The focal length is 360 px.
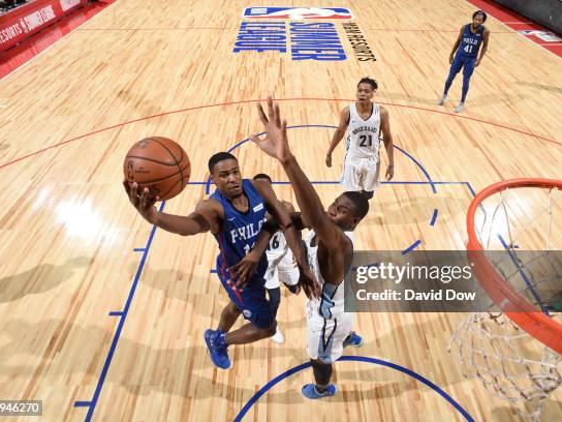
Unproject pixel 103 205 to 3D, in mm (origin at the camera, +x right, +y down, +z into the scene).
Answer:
(-2389, -76, 4952)

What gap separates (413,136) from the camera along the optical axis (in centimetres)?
636

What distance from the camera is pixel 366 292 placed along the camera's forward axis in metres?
3.85

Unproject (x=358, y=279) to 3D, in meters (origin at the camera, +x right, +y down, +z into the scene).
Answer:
(0.86, 0.76, 4.02)

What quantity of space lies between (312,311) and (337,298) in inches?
8.0

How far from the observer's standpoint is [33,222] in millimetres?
4727

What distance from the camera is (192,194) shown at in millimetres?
5045

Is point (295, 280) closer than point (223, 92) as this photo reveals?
Yes

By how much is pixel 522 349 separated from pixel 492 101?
19.7 ft

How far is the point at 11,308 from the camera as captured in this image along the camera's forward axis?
12.2ft

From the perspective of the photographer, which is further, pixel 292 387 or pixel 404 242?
pixel 404 242

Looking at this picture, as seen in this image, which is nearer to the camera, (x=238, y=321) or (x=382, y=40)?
(x=238, y=321)

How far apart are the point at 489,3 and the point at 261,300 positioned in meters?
17.1

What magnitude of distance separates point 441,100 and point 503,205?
11.7ft

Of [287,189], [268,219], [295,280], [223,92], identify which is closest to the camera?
[268,219]

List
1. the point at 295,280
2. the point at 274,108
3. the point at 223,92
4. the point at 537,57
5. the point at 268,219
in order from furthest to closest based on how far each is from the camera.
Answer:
the point at 537,57 > the point at 223,92 > the point at 295,280 > the point at 268,219 > the point at 274,108

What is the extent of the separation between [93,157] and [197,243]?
2.79m

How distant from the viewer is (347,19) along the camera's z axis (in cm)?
1234

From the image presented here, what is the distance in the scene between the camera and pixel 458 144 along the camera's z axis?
6.13 metres

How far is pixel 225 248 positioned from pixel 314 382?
141cm

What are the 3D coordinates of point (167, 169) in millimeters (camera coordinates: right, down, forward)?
(-781, -289, 2528)

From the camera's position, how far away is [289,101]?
744 cm

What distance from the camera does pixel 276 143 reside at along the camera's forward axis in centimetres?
156
